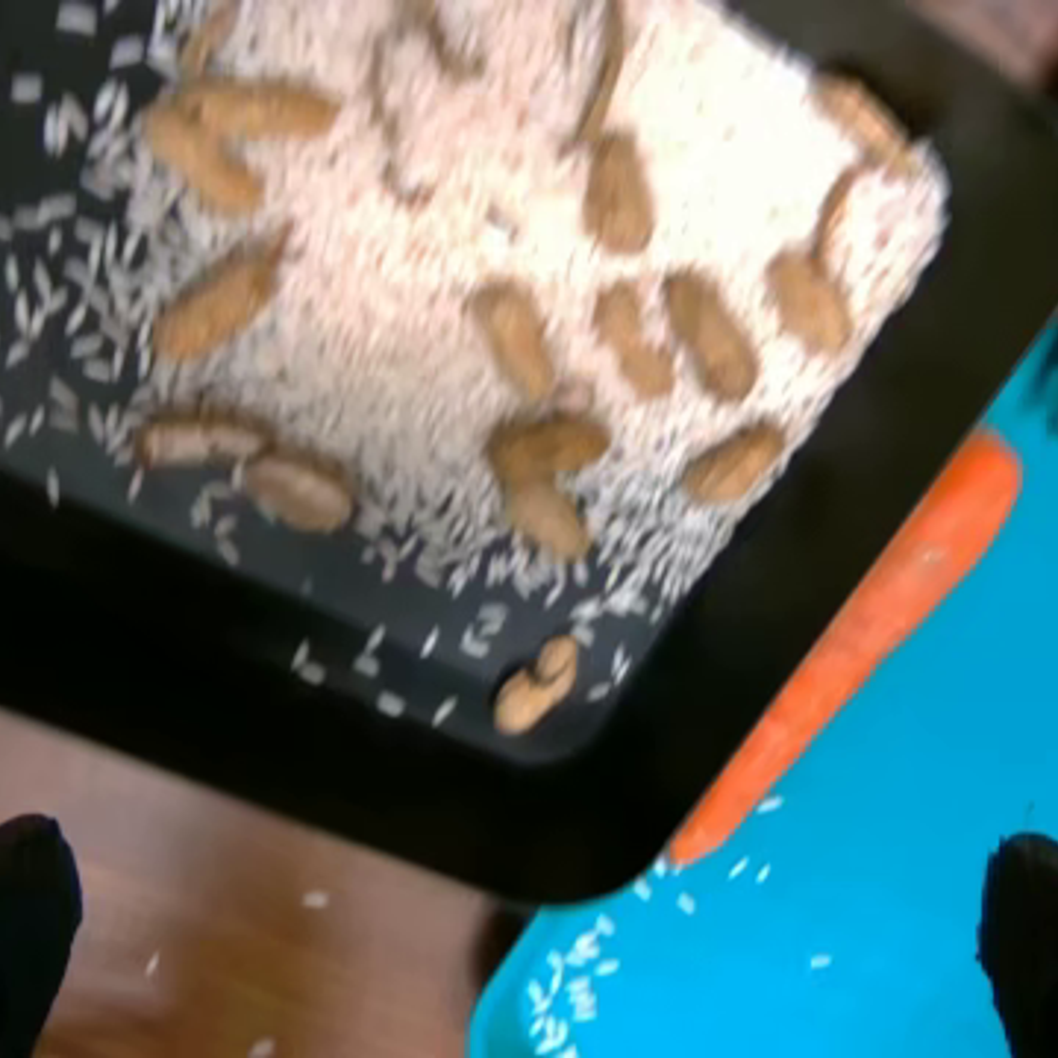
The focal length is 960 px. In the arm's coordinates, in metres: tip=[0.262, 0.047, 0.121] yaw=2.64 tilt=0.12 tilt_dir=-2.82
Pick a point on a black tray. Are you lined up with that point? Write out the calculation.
Black tray: pixel (327, 771)
Going straight down, the gripper lands at: (483, 483)
Error right in the picture: about -0.037 m
Error up in the picture: about -0.066 m
Picture right, in the arm's axes = (cos(yaw), sin(yaw)) = (cos(2.64), sin(2.64)) = (-0.877, 0.481)
Picture up, in the arm's axes = (-sin(yaw), cos(yaw)) = (-0.481, -0.877)
Move = error right * picture right + error up * picture up = -0.037 * (-0.877, 0.481) + (-0.066) * (-0.481, -0.877) = (0.064, 0.040) m
New position = tip + move = (0.262, 0.047) + (0.064, 0.040) = (0.326, 0.087) m
Distance to move = sqrt(0.064^2 + 0.040^2) = 0.075 m
Lined up (within 0.02 m)? 0.075 >= 0.02, so no
